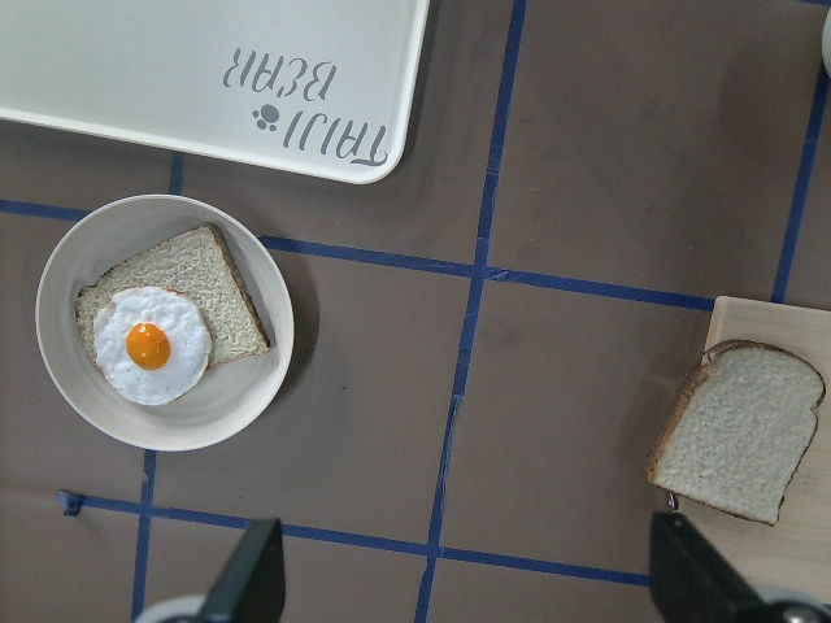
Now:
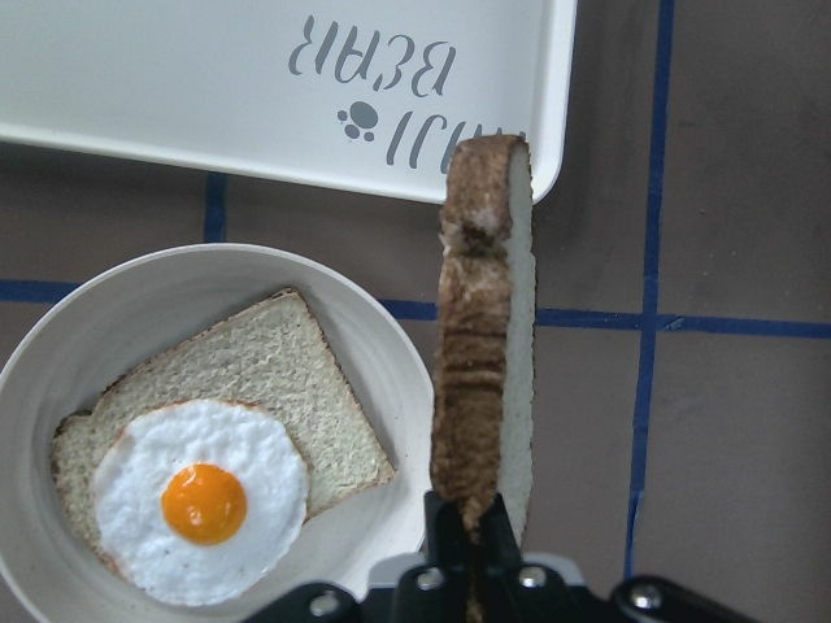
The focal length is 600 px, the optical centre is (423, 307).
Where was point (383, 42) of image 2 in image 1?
[285, 63]
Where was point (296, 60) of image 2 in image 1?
[228, 77]
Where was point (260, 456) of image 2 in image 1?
[180, 323]
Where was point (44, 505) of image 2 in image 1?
[74, 335]
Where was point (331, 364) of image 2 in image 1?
[228, 274]
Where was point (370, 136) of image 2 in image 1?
[273, 128]
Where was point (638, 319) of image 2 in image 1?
[469, 269]
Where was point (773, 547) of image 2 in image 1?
[579, 461]
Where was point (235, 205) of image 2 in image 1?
[188, 171]
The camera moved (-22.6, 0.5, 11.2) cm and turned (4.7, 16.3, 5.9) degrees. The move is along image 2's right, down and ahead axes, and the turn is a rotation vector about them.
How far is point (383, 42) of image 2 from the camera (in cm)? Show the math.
In image 1: (285, 63)
Lens distortion: small
Corrected for the turn = (285, 63) rotated by (-4.7, -16.3, -5.9) degrees = (69, 119)
Shift in x = 69 - 383 = -314 px
Pixels from centre = 69 - 423 = -354 px
Depth = (focal length * move right - pixels from centre * move ahead) / shift = (600 * (-22.6) - (-354) * 11.2) / (-314) = (-13560 - (-3964.8)) / (-314) = -9595.2 / (-314) = 30.6 cm
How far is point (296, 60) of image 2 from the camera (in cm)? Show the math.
In image 1: (228, 77)
Lens distortion: small
Corrected for the turn = (228, 77) rotated by (-4.7, -16.3, -5.9) degrees = (-1, 135)
Shift in x = -1 - 296 = -297 px
Pixels from centre = -1 - 423 = -424 px
Depth = (focal length * move right - pixels from centre * move ahead) / shift = (600 * (-22.6) - (-424) * 11.2) / (-297) = (-13560 - (-4748.8)) / (-297) = -8811.2 / (-297) = 29.7 cm
